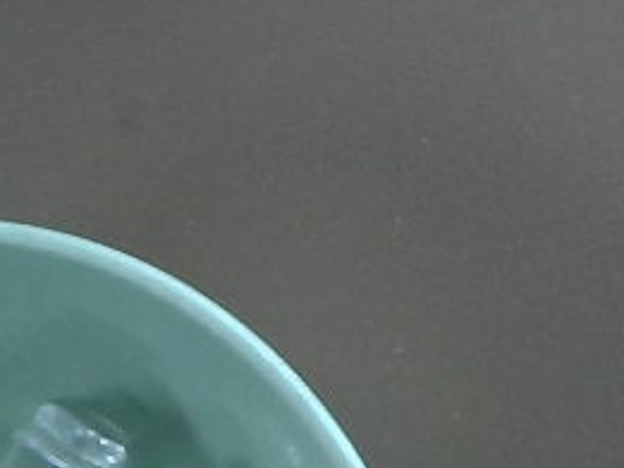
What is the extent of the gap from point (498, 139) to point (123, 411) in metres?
0.08

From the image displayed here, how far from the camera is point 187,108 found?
0.21 metres

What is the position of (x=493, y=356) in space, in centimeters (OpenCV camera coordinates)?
(3.2, 2.2, 19.8)

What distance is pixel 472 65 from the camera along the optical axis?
0.20 metres

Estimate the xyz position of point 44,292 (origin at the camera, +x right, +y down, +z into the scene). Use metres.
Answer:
(-0.042, 0.009, 0.176)

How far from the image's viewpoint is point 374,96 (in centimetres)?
20.4

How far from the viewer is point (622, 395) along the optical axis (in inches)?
7.69

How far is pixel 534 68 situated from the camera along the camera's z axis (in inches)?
7.94

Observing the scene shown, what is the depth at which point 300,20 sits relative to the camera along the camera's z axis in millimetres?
207

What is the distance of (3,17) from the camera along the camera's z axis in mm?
213

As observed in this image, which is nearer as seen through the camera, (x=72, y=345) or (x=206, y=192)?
(x=72, y=345)

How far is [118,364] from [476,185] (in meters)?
0.07

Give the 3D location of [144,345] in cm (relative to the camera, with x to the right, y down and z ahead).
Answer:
(-2.8, 1.8, 18.4)

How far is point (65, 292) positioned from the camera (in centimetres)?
17.6

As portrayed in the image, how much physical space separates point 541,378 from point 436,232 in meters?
0.03

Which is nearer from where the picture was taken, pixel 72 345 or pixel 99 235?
pixel 72 345

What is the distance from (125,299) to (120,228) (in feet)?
0.11

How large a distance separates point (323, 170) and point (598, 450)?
70 millimetres

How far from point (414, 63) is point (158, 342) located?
2.74 inches

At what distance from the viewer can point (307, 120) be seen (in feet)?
0.67
